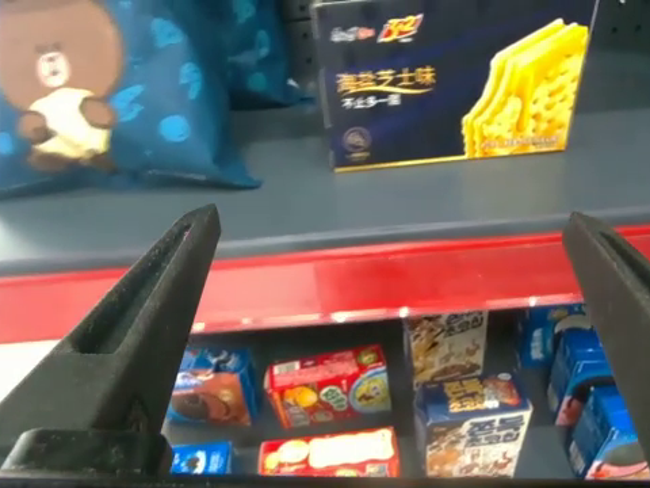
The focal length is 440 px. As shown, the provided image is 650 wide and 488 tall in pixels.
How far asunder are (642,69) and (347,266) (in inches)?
14.47

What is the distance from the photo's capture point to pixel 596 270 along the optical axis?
101 millimetres

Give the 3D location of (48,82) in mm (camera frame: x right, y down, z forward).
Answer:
(-162, -95, 277)

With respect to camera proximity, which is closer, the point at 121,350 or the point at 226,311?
the point at 121,350

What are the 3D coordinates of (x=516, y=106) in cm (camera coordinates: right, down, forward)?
(12.5, -8.9, 28.4)

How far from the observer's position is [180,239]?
0.352ft

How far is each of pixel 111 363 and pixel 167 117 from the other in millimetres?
232

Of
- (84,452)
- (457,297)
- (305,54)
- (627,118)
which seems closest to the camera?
(84,452)

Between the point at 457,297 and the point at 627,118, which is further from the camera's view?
the point at 627,118

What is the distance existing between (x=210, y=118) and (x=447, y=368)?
1.488ft

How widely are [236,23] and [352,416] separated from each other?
0.471 m

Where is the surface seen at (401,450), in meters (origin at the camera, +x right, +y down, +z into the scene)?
(0.096, 0.254, 0.542)

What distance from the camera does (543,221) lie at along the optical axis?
24.6 cm

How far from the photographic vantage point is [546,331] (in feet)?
1.879

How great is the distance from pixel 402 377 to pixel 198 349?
10.80 inches

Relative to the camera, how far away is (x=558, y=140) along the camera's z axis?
299mm

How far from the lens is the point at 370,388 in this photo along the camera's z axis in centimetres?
56.0

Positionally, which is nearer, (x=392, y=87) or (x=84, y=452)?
(x=84, y=452)

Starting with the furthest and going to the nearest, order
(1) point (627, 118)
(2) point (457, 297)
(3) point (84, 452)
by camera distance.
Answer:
(1) point (627, 118), (2) point (457, 297), (3) point (84, 452)

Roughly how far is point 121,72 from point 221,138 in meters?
0.066

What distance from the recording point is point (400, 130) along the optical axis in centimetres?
29.3

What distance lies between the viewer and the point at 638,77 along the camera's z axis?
1.274 ft

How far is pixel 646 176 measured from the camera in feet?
0.888
